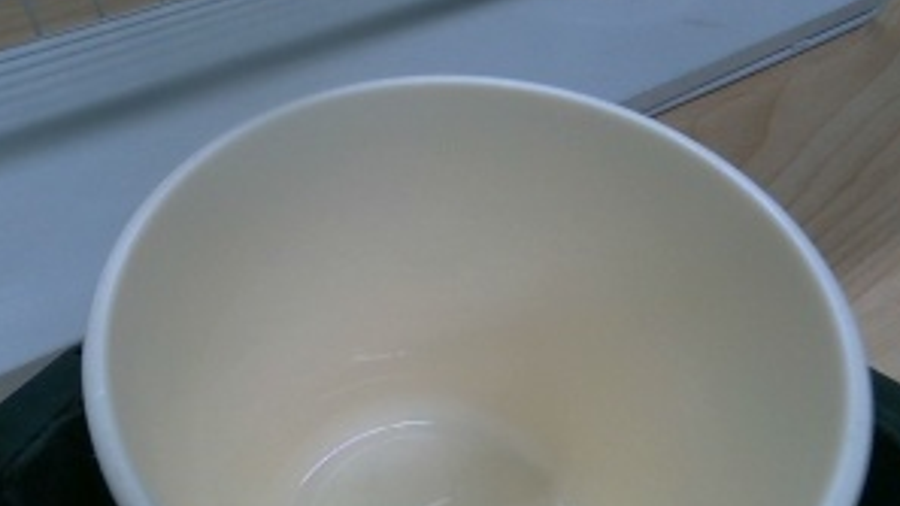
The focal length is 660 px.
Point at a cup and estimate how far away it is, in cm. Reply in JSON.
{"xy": [480, 392], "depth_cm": 13.6}
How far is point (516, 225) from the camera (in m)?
0.106
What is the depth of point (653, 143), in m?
0.090
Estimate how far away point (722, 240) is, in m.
0.086
